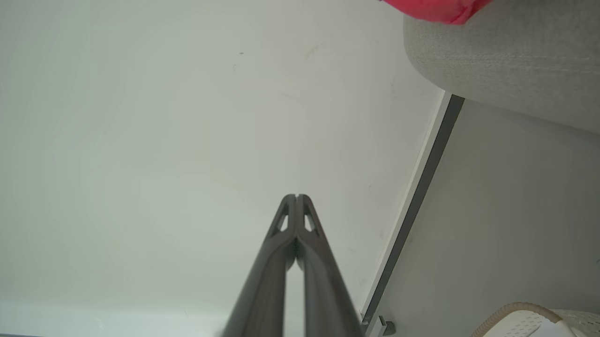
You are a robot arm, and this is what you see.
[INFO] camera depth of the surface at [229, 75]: 0.55 meters
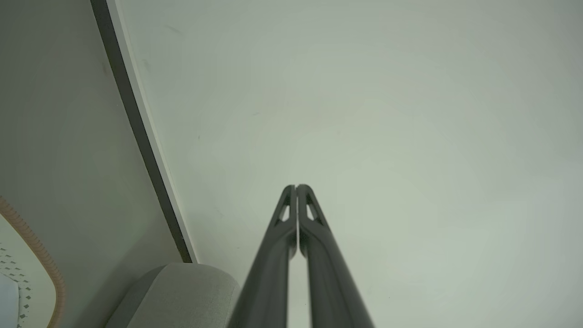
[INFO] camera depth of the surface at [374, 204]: 0.77 meters
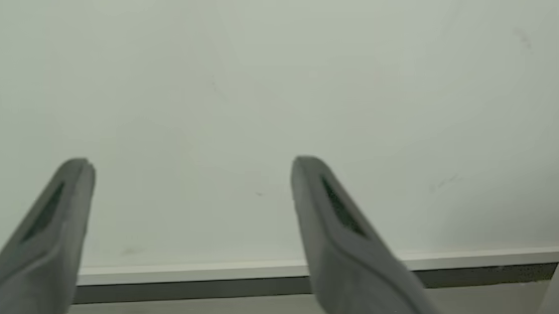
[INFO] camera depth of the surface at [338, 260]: 0.09 meters
